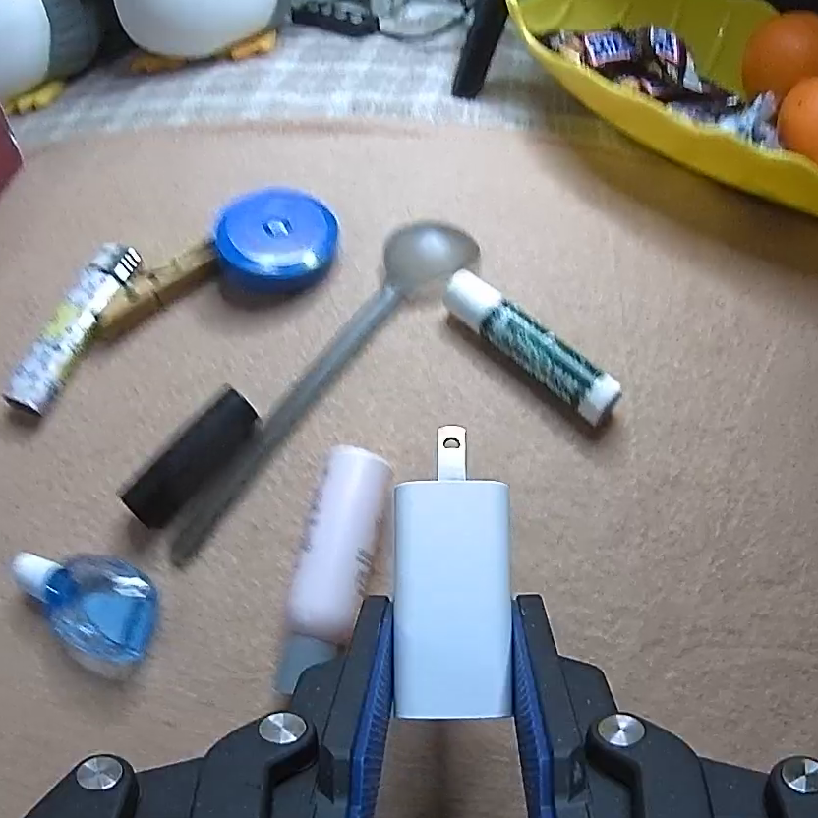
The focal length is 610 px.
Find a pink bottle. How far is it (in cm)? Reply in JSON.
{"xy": [340, 552], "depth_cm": 16.2}
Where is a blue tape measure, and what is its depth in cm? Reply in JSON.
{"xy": [278, 239], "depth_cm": 21.5}
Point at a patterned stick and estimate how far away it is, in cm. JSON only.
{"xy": [72, 330], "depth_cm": 20.4}
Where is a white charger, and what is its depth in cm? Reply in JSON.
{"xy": [453, 591], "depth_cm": 10.9}
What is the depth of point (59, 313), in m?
0.208
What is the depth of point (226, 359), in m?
0.210
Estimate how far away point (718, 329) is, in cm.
22.0
